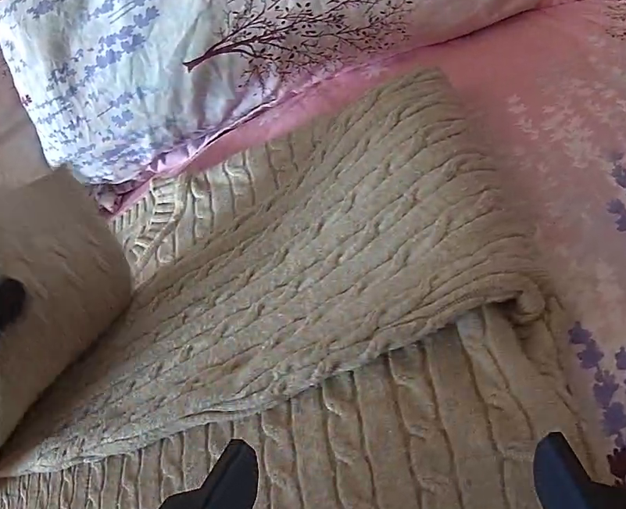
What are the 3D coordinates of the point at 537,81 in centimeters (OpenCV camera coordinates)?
(11.2, -9.4, 22.2)

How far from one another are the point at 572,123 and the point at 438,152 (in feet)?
0.237

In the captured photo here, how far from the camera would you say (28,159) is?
13.11 inches

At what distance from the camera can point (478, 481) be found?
0.399 ft

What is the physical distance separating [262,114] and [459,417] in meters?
0.255

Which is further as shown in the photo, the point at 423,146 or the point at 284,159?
the point at 284,159

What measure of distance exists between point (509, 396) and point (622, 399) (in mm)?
37

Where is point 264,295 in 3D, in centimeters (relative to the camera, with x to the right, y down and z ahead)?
(-2.1, 1.7, 20.7)

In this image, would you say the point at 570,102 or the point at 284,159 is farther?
the point at 284,159

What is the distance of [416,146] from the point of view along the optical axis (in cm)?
19.1

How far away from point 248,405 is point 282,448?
0.023 metres

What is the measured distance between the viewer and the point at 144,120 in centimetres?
30.0

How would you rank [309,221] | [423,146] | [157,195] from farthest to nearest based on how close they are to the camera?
[157,195], [309,221], [423,146]

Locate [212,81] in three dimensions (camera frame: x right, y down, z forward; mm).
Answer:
(-66, -109, 287)

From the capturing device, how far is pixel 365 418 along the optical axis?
15.4 centimetres

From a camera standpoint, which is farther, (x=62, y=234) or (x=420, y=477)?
(x=62, y=234)

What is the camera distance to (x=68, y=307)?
0.216m

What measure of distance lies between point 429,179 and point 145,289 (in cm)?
17.0

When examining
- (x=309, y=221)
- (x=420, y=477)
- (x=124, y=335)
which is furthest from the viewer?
(x=124, y=335)

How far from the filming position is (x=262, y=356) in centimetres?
18.6

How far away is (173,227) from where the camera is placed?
293 mm

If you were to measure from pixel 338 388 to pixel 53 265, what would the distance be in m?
0.147

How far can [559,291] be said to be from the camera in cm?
15.2
